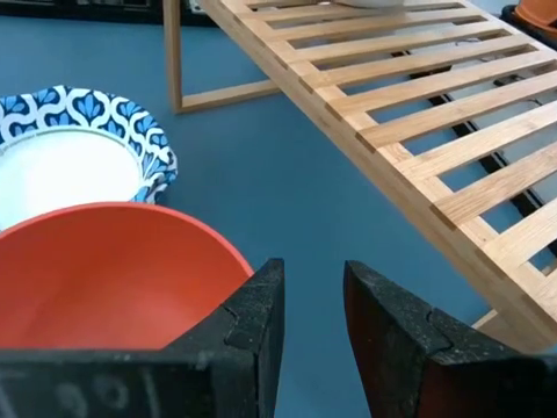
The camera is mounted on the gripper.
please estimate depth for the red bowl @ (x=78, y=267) 21.6 cm, roughly.
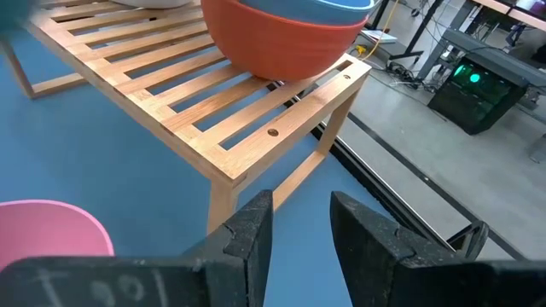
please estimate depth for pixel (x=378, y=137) 210.3 cm, roughly.
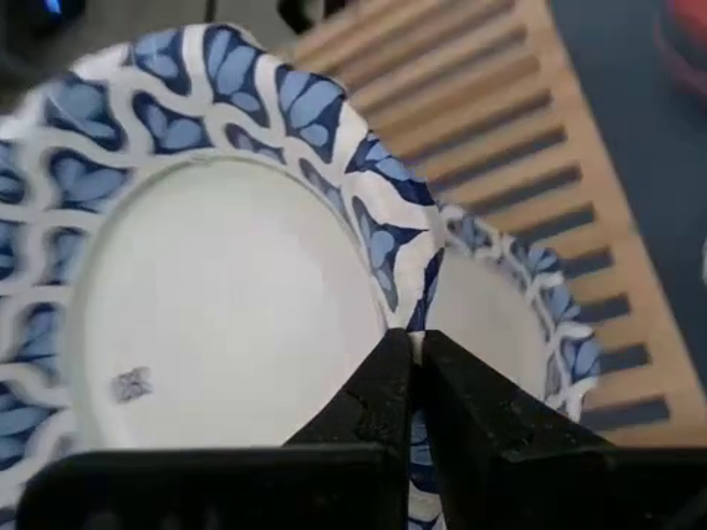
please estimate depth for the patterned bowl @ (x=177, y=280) 16.3 cm, roughly.
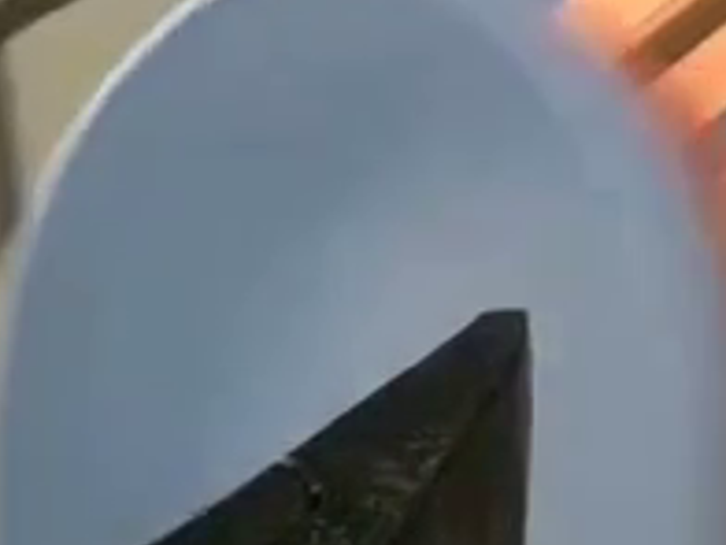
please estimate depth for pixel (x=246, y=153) 26.2 cm, roughly.
